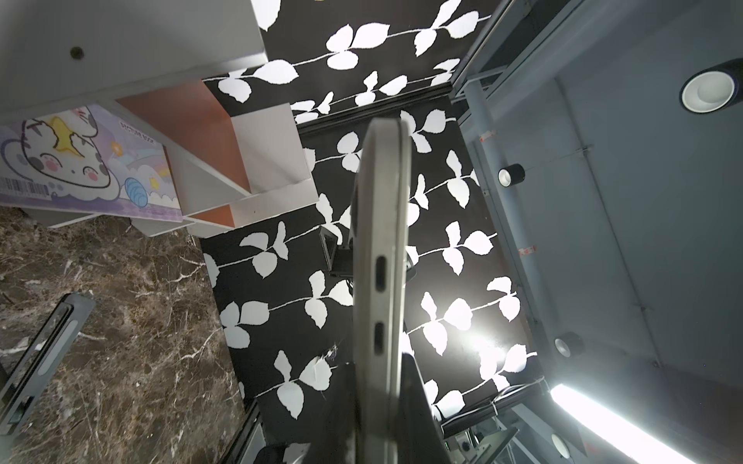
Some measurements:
Input: how far sideways is the cartoon cat notebook located at (78, 161) from the tool tip
Output: Left: 31.2 cm
Input: How much should the hand move up or down, in its own frame, to line up with the cartoon cat notebook located at (78, 161)?
Output: Up: 1.8 cm
Input: Tell me the distance from the viewpoint to the cartoon cat notebook located at (78, 161).
Output: 28.4 cm
